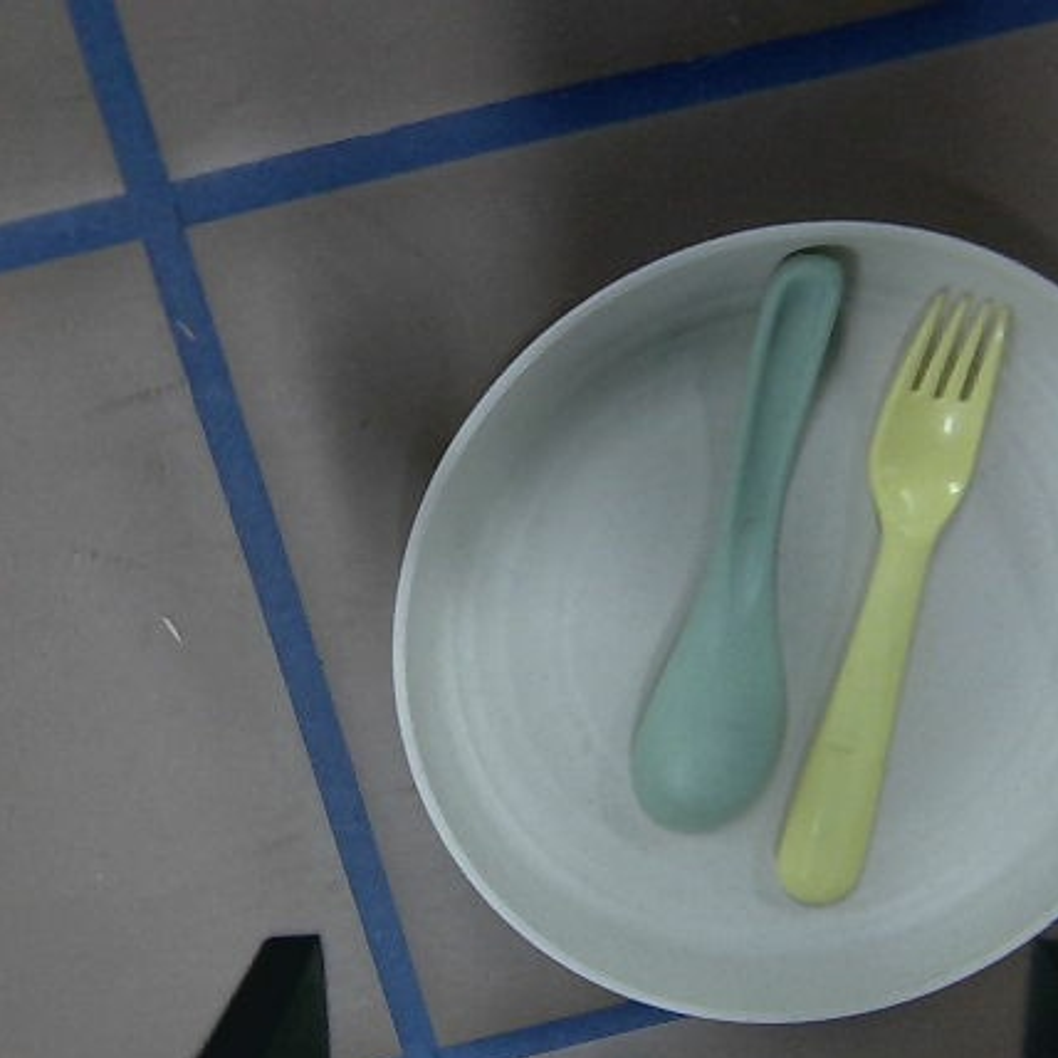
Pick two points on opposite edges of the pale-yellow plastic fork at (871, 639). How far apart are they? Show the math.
Real size ≈ 16.5 cm
Opposite edges: (799, 901), (967, 294)
Size in pixels = sqrt((967 - 799)^2 + (901 - 294)^2) = 630 px
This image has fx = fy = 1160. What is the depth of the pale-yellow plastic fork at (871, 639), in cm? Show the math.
Depth = focal length * real size / size in pixels = 1160 * 16.5 / 630 = 30.4 cm
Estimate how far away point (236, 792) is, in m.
0.304
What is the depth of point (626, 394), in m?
0.278
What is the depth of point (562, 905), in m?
0.317
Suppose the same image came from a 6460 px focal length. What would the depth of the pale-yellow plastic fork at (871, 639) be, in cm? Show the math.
Depth = focal length * real size / size in pixels = 6460 * 16.5 / 630 = 169.2 cm
